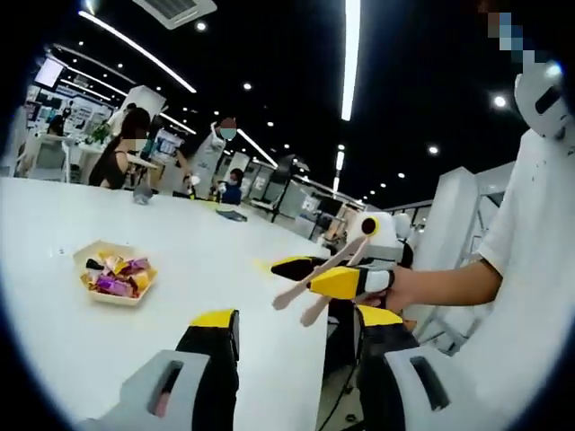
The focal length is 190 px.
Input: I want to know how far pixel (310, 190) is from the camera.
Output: 575.9 cm
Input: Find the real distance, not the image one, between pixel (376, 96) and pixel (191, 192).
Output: 264.9 cm
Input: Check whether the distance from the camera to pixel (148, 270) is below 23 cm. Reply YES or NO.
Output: NO
